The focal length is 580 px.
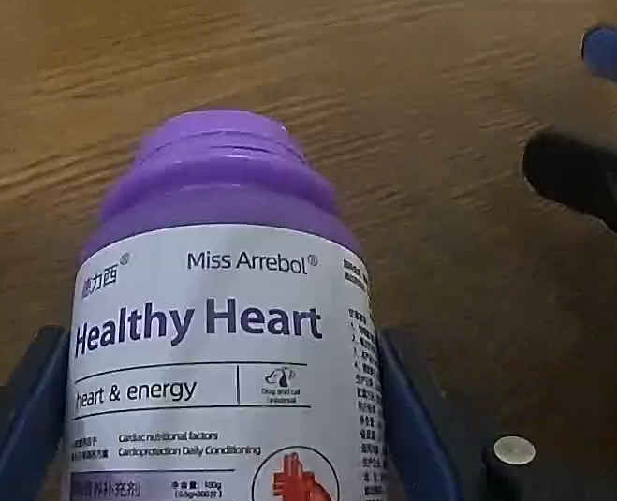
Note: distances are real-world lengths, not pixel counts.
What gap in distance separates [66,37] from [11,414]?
167 mm

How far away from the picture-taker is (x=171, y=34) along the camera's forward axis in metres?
0.206

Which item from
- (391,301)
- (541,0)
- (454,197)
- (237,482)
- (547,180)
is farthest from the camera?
(541,0)

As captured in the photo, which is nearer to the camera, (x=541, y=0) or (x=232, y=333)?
(x=232, y=333)

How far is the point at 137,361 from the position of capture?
0.087 m

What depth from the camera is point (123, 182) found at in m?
0.109

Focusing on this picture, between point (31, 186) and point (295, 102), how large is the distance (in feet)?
0.309

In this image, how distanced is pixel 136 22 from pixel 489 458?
0.199 m

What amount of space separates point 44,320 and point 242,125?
8.2 cm

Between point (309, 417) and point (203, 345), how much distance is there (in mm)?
20

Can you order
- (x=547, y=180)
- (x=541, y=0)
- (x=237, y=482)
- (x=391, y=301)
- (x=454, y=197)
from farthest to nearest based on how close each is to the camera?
(x=541, y=0), (x=454, y=197), (x=391, y=301), (x=547, y=180), (x=237, y=482)

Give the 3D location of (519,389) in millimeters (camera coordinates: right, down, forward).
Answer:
(63, 41, 159)

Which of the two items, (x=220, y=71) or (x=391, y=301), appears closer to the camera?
(x=391, y=301)

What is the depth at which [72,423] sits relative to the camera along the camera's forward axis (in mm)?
91

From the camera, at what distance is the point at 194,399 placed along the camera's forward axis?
0.083 metres

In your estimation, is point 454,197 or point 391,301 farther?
point 454,197

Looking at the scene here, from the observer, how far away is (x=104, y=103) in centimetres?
18.6

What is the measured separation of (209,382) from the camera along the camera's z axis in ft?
0.277

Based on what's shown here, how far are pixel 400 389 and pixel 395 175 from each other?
0.332 ft

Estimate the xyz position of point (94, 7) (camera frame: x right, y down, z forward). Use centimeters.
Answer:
(-8.6, -9.9, 20.9)

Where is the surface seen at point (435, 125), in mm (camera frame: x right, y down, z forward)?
(47, -44, 202)

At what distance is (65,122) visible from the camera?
0.180 meters

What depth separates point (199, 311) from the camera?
0.089m
